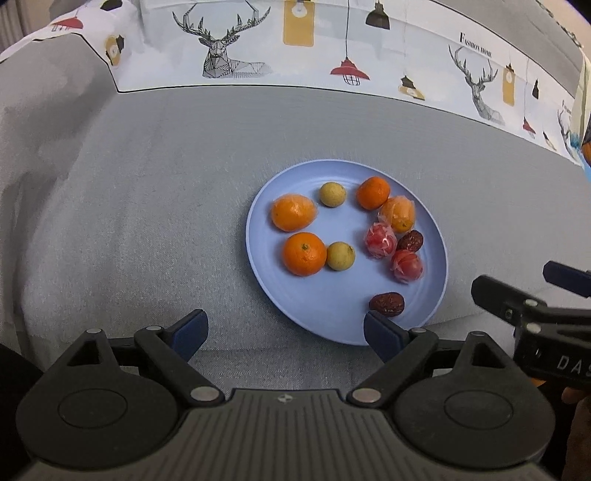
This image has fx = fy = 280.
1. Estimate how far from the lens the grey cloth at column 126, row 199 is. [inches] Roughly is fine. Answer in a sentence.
From the viewpoint of this photo, the grey cloth at column 126, row 199 is 10 in away.
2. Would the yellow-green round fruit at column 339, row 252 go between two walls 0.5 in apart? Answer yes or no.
no
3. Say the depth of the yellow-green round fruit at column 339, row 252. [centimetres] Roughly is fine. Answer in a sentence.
Looking through the camera, the yellow-green round fruit at column 339, row 252 is about 24 cm away.
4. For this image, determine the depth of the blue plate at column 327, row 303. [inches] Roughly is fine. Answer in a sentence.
The camera is separated from the blue plate at column 327, row 303 by 9 in.
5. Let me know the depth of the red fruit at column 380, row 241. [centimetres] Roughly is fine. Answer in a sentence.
The red fruit at column 380, row 241 is at a depth of 25 cm.
